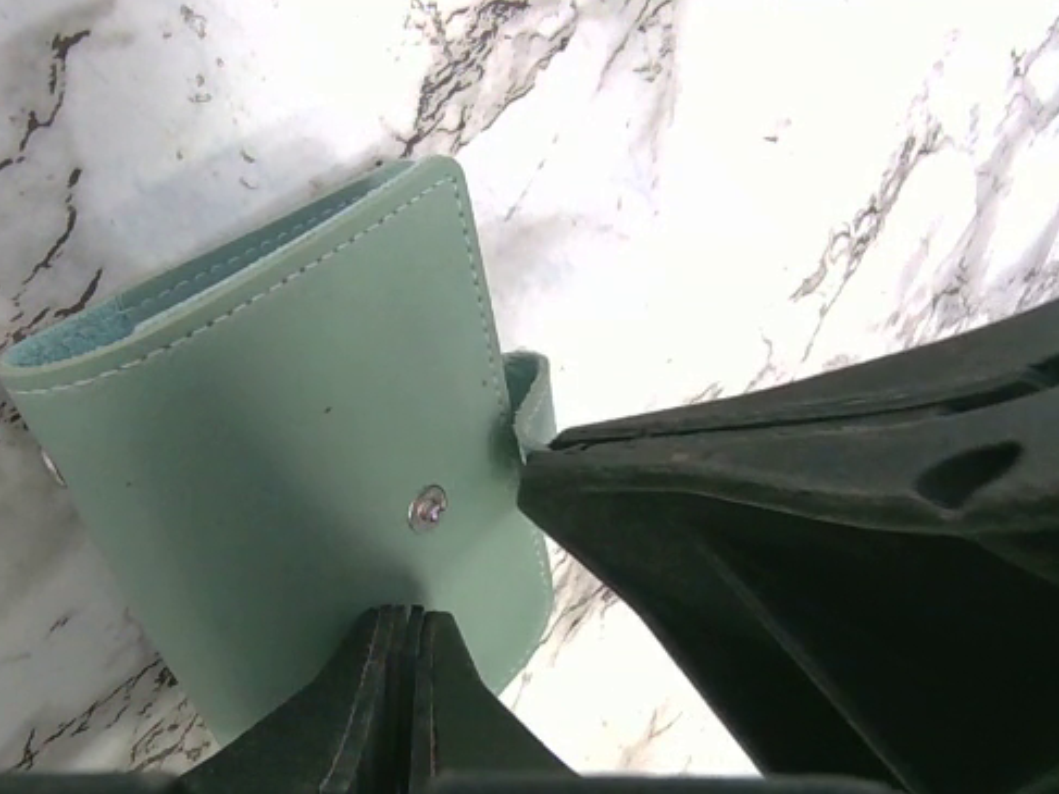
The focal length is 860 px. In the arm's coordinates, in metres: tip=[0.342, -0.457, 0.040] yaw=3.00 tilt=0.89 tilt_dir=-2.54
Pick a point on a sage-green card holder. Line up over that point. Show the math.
Sage-green card holder: at (288, 429)
Spot straight below the gripper: (407, 629)
Gap right in the image: about -0.023 m
Gap up in the image: about 0.039 m
Image right, in the arm's axes = (cos(yaw), sin(yaw)) = (cos(3.00), sin(3.00)) = (-0.990, 0.141)
Image up, in the arm's axes = (-sin(yaw), cos(yaw)) = (-0.141, -0.990)
Move = gap right * image right + gap up * image up = -0.023 * (-0.990, 0.141) + 0.039 * (-0.141, -0.990) = (0.017, -0.042) m
Target = tip + move = (0.342, -0.457) + (0.017, -0.042) = (0.359, -0.499) m
Distance to move = sqrt(0.017^2 + (-0.042)^2) = 0.045 m
Lined up before the move (within 0.02 m)? 0.045 >= 0.02, so no
